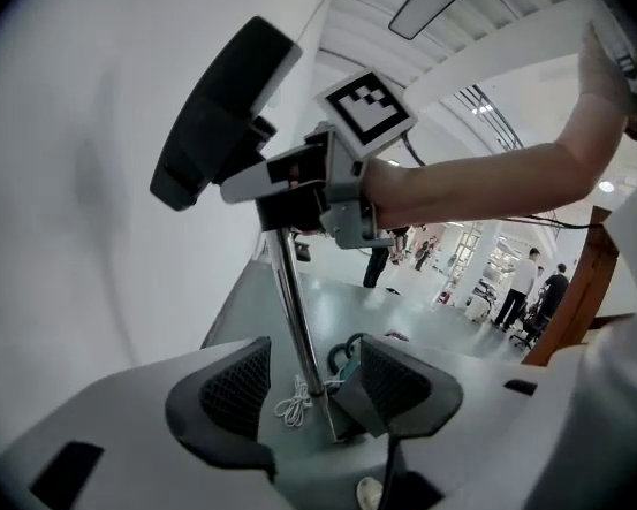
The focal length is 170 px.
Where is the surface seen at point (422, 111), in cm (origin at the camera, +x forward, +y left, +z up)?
(154.7, -124.5, 172.2)

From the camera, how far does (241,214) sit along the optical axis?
1.134 meters

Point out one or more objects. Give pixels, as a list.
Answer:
- white cord (292, 400)

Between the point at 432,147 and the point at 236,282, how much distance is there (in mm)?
3886

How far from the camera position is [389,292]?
8.212 feet

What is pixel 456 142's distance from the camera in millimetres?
1787

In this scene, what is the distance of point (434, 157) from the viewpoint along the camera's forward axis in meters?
2.945

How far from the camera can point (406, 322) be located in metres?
1.803

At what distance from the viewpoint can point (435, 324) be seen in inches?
76.93

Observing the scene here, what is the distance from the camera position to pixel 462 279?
2.626 meters

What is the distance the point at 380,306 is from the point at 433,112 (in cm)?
245.7

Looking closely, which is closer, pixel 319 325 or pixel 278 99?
pixel 278 99

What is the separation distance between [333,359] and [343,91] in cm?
125.2

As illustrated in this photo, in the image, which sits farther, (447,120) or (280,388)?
(447,120)

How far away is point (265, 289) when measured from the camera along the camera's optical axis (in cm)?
160.2

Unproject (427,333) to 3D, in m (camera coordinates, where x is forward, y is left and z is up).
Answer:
(1.704, -1.242, -0.893)

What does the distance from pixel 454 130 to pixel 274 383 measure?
3110 millimetres
